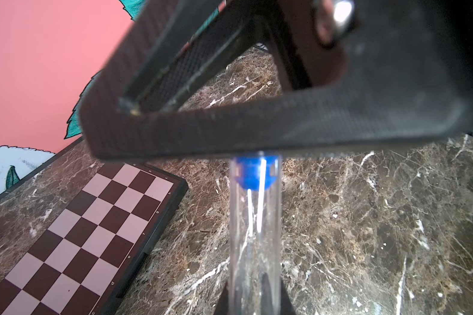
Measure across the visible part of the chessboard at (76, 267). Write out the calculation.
Actual span ≈ 14.7 cm
Opposite edges: (40, 236), (119, 304)
Span in the image = √((119 - 40)² + (304 - 236)²) = 104 px
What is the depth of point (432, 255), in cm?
30.4
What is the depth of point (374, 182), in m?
0.368
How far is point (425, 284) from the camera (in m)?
0.284
